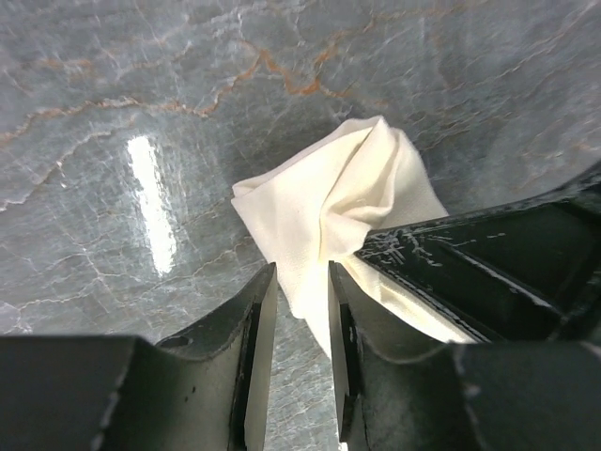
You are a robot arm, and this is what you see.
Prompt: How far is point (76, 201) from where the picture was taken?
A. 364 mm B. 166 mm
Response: B. 166 mm

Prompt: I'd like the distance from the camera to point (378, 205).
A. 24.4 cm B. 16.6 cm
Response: B. 16.6 cm

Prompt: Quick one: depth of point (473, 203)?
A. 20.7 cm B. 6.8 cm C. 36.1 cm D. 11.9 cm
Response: A. 20.7 cm

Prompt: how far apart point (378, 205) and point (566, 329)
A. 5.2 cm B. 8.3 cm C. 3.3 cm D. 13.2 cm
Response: B. 8.3 cm

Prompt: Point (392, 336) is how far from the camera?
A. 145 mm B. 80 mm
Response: B. 80 mm

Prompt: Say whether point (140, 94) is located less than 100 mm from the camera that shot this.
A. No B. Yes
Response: A. No

